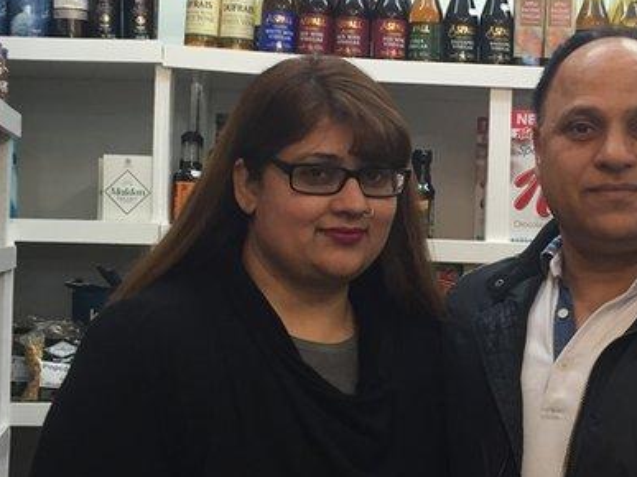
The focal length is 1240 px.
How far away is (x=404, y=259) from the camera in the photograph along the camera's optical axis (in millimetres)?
2018

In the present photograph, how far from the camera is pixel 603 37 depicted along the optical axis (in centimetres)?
187

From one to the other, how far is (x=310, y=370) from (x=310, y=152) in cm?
32

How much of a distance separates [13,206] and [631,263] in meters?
2.36

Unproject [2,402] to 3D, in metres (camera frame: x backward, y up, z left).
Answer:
(-3.60, -0.46, 0.87)

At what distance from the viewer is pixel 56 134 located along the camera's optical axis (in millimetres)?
4202

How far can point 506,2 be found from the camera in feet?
12.8

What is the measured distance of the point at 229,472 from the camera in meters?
1.74

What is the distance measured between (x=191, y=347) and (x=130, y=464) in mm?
181

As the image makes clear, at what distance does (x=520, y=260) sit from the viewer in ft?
6.57

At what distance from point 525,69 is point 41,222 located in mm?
1436

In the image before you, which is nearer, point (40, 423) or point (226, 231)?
point (226, 231)

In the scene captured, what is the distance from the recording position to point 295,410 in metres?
1.77

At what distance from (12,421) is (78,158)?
3.12 ft

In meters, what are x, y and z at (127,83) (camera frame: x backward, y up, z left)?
(-4.14, 0.50, 0.60)

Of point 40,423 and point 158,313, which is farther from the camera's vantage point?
point 40,423

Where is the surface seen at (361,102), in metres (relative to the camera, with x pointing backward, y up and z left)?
(-1.85, 0.20, -0.06)

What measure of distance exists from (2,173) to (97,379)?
1922mm

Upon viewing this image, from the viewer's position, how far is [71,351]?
3698 millimetres

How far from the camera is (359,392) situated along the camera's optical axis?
6.02 ft
